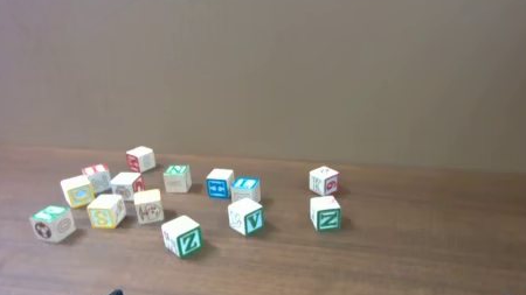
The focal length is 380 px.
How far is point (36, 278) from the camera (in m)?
0.380
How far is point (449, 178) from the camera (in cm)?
59.3
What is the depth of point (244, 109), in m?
0.623
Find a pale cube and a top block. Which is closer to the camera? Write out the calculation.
Pale cube: pixel (52, 222), depth ≈ 42.6 cm
Top block: pixel (140, 155), depth ≈ 59.3 cm
Compare the depths: 42.6 < 59.3
Closer: pale cube
